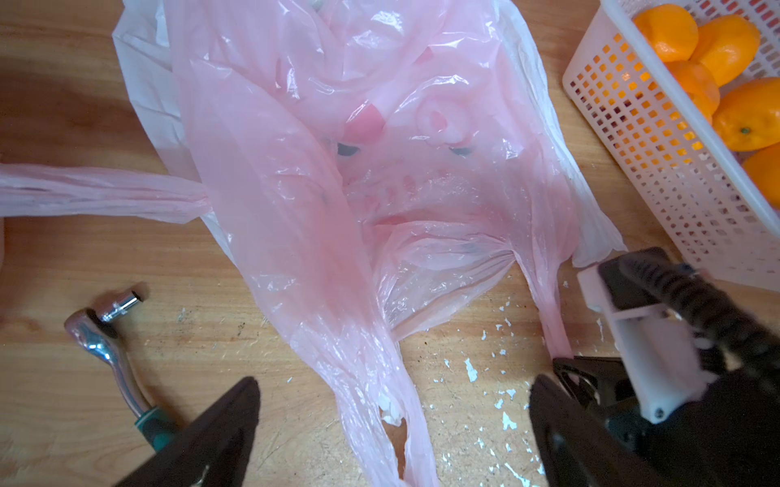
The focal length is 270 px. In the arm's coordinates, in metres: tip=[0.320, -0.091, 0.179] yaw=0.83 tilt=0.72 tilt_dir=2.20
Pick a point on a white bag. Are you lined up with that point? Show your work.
White bag: pixel (139, 84)
Going straight down, the gripper lands at: (365, 337)
Gap right in the image ≈ -0.166 m
Gap up in the image ≈ 0.168 m
Image right, in the arm's axes = (cos(yaw), sin(yaw)) = (cos(0.83), sin(0.83)) = (0.675, 0.738)
Image up, in the arm's axes = (-sin(yaw), cos(yaw)) = (-0.738, 0.675)
Move = gap right * image right + gap up * image up = -0.166 * (0.675, 0.738) + 0.168 * (-0.738, 0.675) = (-0.236, -0.009) m
New position = tip + move = (0.320, -0.091) + (-0.236, -0.009) = (0.084, -0.100) m
Distance to move = sqrt((-0.236)^2 + (-0.009)^2) = 0.236 m
Lined up (within 0.02 m)? 0.236 >= 0.02, so no
